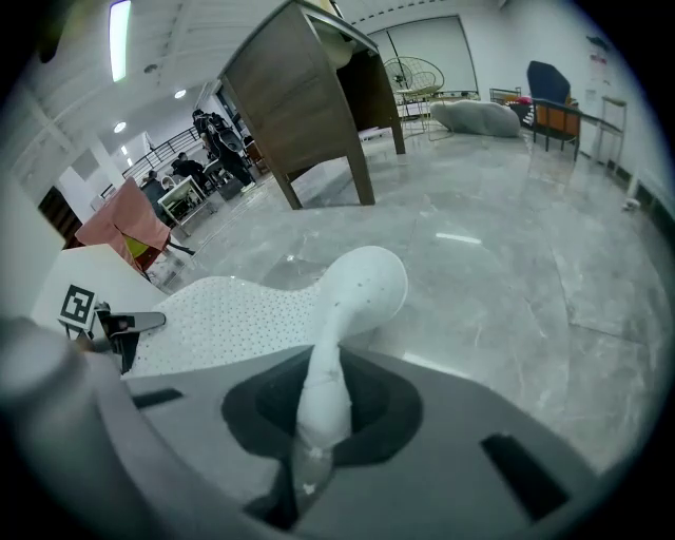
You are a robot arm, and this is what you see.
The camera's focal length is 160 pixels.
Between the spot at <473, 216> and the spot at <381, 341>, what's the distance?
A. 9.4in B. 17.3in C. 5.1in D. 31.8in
B.
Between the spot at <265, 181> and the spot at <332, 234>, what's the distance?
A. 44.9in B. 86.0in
B.
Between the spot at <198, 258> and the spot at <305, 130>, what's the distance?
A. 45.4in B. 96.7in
A.
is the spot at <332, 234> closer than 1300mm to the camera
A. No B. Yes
B.
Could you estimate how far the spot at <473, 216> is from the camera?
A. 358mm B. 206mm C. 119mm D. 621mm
A.
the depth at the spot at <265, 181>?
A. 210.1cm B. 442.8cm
A.
